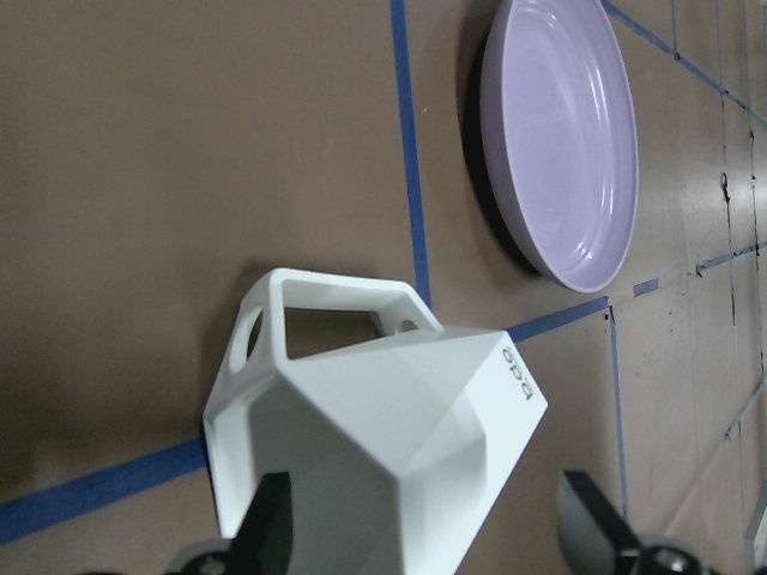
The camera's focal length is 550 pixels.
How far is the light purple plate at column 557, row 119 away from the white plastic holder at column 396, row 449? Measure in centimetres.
Around 29.5 cm, point to point.
